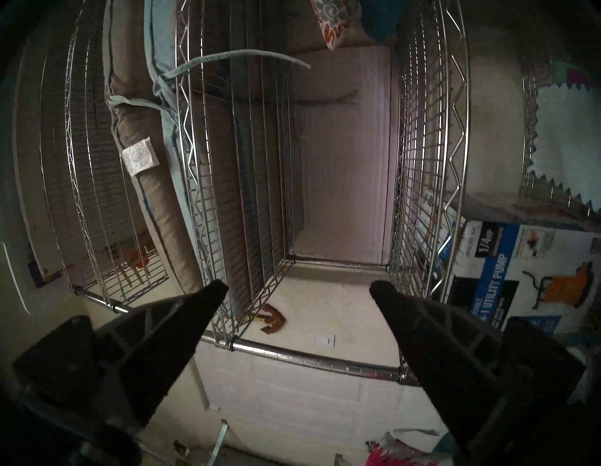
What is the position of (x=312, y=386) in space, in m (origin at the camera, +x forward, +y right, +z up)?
(1.177, 0.077, -0.847)

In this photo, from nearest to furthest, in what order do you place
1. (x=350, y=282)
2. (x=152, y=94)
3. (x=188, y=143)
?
(x=188, y=143)
(x=152, y=94)
(x=350, y=282)

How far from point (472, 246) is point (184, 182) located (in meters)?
0.480

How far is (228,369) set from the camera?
1328 millimetres

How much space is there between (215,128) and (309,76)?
554mm

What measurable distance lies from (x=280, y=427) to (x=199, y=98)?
186.7 centimetres

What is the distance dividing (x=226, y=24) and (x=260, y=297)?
643 millimetres

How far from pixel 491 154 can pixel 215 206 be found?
819 mm

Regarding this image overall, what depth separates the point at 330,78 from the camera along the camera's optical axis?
756mm

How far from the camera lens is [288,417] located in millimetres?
1322

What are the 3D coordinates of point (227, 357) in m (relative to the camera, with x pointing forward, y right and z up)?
(1.289, -0.420, -0.746)

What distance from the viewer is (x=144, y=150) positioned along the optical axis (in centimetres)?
37.0

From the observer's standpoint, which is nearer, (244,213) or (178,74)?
(178,74)

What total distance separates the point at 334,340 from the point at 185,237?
0.809 meters

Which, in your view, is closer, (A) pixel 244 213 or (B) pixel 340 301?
(A) pixel 244 213

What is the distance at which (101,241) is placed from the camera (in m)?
0.740

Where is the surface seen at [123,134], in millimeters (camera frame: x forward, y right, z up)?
(385, -335, 185)

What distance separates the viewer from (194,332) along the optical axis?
8.7 cm

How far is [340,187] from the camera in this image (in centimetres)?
87.4

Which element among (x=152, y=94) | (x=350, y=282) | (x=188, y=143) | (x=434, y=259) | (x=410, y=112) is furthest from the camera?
(x=350, y=282)

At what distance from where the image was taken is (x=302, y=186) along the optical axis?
912 millimetres

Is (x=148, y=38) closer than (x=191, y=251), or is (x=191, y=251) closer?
(x=148, y=38)

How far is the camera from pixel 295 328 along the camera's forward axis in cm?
103.3
